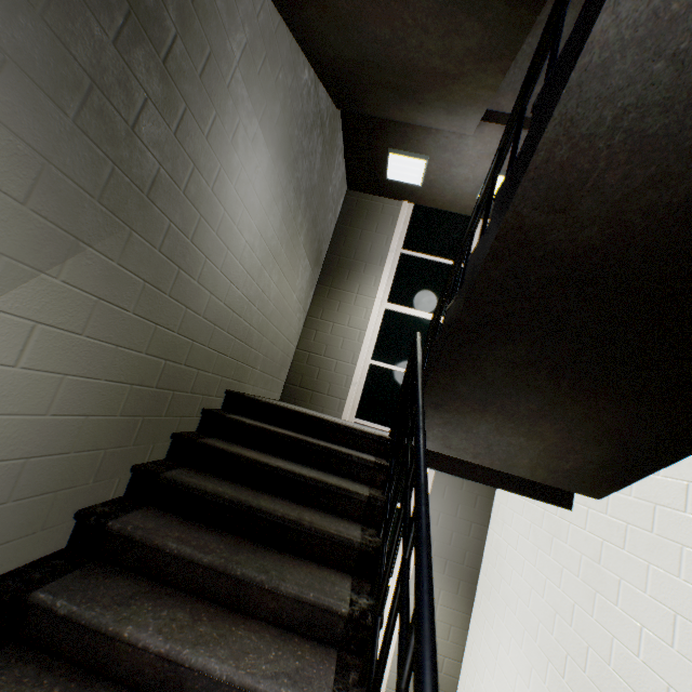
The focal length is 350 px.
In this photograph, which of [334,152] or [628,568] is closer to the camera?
[628,568]

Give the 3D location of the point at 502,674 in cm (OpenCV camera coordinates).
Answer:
(143, 299, 316)

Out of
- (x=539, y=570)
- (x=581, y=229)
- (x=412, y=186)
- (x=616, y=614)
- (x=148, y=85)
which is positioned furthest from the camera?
(x=412, y=186)

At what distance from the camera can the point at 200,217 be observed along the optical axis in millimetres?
1974

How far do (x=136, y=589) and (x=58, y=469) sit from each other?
61 cm

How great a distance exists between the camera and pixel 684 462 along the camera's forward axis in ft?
6.44

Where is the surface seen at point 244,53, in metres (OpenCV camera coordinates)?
(-0.58, -1.67, 1.97)

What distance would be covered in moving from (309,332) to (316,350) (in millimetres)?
283

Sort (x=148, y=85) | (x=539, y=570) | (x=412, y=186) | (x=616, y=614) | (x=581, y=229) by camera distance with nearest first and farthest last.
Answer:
(x=581, y=229) < (x=148, y=85) < (x=616, y=614) < (x=539, y=570) < (x=412, y=186)

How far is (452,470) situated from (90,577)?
2463mm

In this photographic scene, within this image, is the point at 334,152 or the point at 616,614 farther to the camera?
the point at 334,152

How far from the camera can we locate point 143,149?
4.82ft

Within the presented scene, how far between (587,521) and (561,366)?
1.67 metres

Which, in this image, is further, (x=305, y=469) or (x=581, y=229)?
(x=305, y=469)

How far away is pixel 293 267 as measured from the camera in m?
3.83

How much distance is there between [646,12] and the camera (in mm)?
852

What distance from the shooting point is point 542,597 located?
2887 millimetres

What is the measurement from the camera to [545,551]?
301 centimetres

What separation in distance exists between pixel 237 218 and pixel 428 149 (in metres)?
2.90

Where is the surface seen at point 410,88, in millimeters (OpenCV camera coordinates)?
(532, -2133, 2861)

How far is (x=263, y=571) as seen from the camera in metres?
1.59

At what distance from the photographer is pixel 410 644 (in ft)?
2.69

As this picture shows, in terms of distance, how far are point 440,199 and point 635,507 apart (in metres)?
4.19
